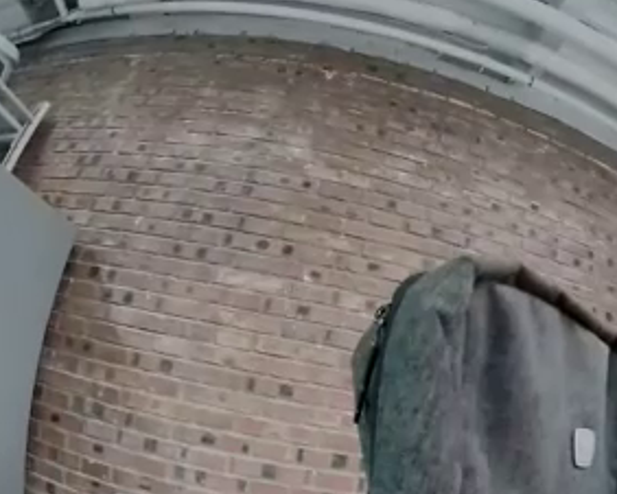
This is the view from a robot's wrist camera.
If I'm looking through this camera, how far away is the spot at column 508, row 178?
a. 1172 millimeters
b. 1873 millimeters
a
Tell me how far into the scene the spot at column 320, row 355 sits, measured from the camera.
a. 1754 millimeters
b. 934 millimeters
b
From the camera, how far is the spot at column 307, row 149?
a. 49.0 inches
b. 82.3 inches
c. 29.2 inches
a
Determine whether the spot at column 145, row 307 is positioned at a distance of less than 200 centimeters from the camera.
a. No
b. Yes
b
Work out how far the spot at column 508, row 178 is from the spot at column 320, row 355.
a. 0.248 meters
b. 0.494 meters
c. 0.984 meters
c
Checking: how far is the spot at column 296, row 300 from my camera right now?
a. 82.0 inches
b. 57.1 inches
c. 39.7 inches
c
